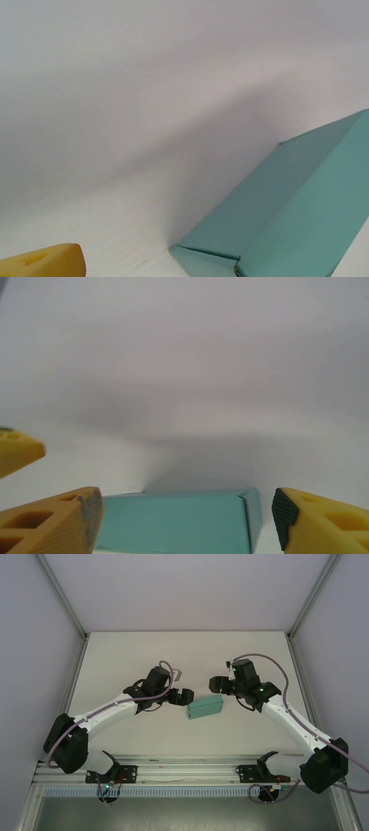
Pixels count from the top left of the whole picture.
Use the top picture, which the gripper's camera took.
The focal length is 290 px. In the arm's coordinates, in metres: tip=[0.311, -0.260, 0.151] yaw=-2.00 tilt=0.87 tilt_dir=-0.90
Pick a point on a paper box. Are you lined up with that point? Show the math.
Paper box: pixel (302, 216)
Going straight down, the gripper lands at: (143, 245)
Gap right in the image ≈ 0.058 m
Gap up in the image ≈ 0.017 m
Image right, in the arm's axes = (cos(yaw), sin(yaw)) = (cos(-2.00), sin(-2.00)) = (-0.416, -0.909)
Image up, in the arm's axes = (-sin(yaw), cos(yaw)) = (0.909, -0.416)
Move = gap right × image right + gap up × image up = 0.058 × (-0.416, -0.909) + 0.017 × (0.909, -0.416) = (-0.009, -0.060) m
New position = tip + move = (0.311, -0.260) + (-0.009, -0.060) = (0.302, -0.320) m
Length of the move = √((-0.009)² + (-0.060)²) = 0.061 m
Lined up (within 0.02 m)? 0.061 ≥ 0.02, so no
